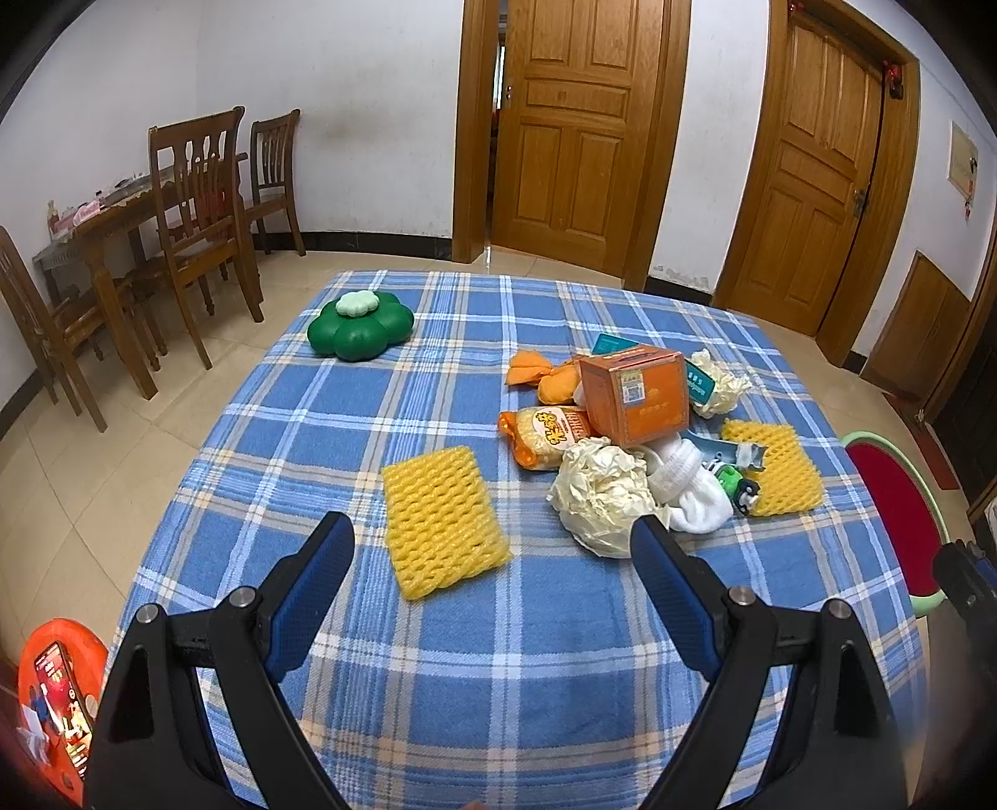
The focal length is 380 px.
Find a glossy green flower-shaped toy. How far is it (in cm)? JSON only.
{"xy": [358, 324], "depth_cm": 30.3}
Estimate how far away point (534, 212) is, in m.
1.898
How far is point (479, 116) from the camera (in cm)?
141.1
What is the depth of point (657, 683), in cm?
13.8
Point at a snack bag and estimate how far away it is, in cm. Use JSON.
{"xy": [545, 431], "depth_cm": 22.9}
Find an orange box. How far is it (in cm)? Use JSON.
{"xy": [635, 389], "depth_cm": 18.3}
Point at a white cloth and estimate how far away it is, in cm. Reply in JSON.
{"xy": [680, 485], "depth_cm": 18.7}
